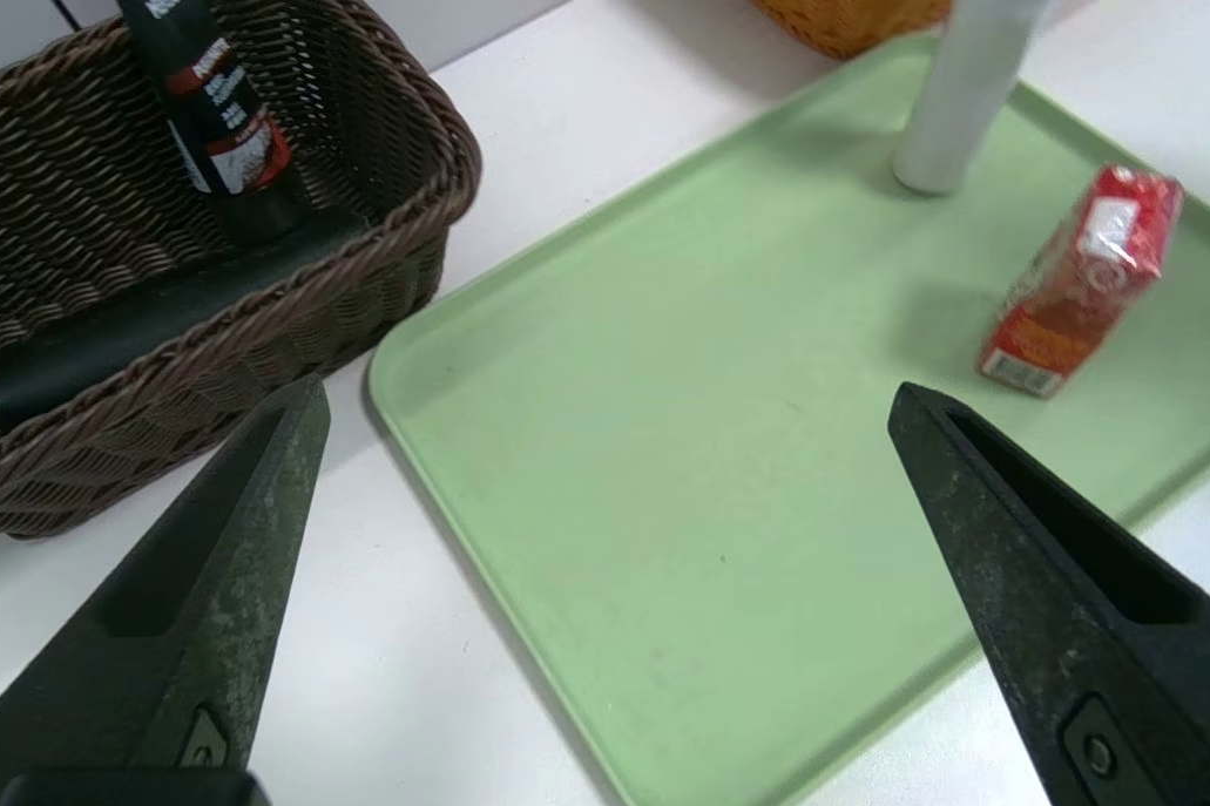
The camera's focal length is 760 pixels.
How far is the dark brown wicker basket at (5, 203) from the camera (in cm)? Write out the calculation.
True size ≈ 19.3 cm
Edges: (8, 68), (185, 457)
Size in the image = sqrt((185 - 8)^2 + (457 - 68)^2) = 427 px
Distance from the camera = focal length * true size / size in the image = 760 * 19.3 / 427 = 34.4 cm
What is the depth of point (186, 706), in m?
0.071
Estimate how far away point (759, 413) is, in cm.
34.6
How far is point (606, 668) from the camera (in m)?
0.304
